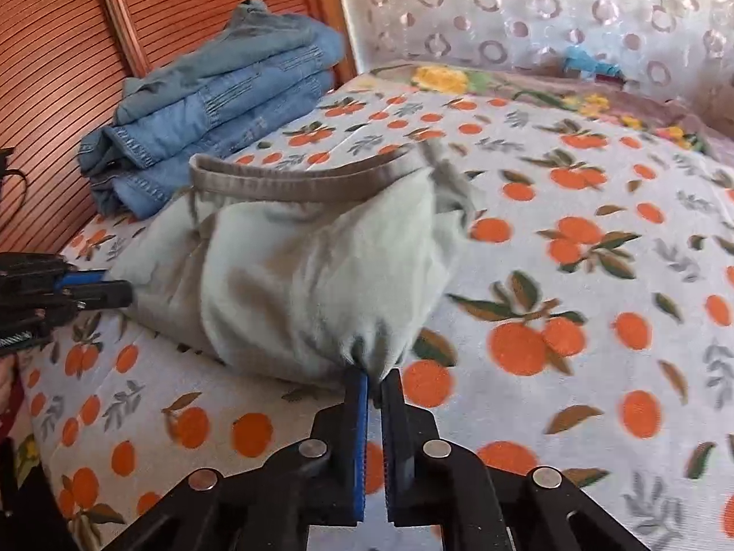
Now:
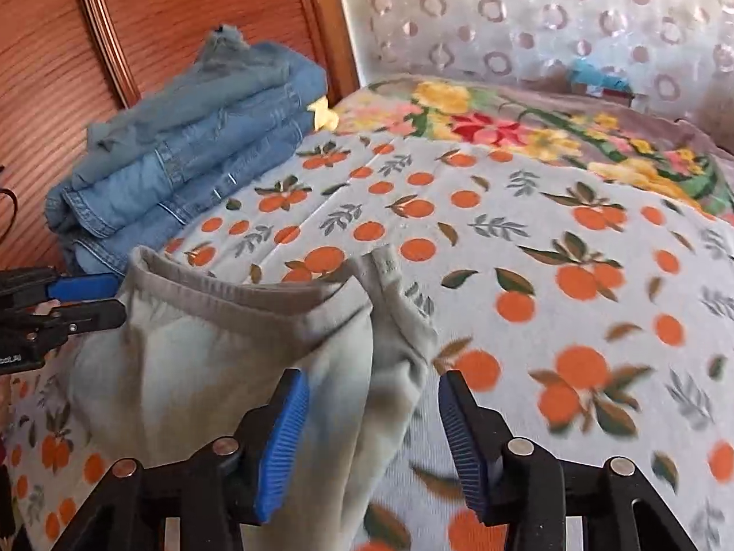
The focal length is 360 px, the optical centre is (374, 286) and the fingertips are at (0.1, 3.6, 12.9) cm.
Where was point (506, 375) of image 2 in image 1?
[517, 233]
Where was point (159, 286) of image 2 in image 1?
[222, 182]
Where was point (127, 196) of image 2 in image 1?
[170, 130]
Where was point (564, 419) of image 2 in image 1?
[571, 262]
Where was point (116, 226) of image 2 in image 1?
[157, 157]
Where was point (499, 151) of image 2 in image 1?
[497, 99]
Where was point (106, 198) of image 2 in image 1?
[150, 132]
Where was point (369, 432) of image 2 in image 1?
[431, 256]
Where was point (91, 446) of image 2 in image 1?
[126, 337]
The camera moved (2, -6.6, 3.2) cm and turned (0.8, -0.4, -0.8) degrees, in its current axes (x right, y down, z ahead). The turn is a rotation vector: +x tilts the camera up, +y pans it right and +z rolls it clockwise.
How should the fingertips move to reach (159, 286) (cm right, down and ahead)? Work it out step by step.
Same point in image 1: (222, 182)
Lens distortion: too large to triangulate
Depth ≈ 18.6 cm
Right of the camera ≈ -12.8 cm
Down from the camera ≈ 0.0 cm
From the fingertips = (right, down, depth) − fingertips = (-12.8, 0.0, 18.6) − (0.1, 3.6, 12.9) = (-12.9, -3.6, 5.7) cm
Between the fingers? no
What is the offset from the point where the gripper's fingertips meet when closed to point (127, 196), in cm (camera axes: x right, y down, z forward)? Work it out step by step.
Same point in image 1: (170, 130)
Lens distortion: too large to triangulate
Depth ≈ 23.1 cm
Right of the camera ≈ -19.9 cm
Down from the camera ≈ -7.2 cm
From the fingertips = (right, down, depth) − fingertips = (-19.9, -7.2, 23.1) − (0.1, 3.6, 12.9) = (-20.0, -10.8, 10.2) cm
Between the fingers? no
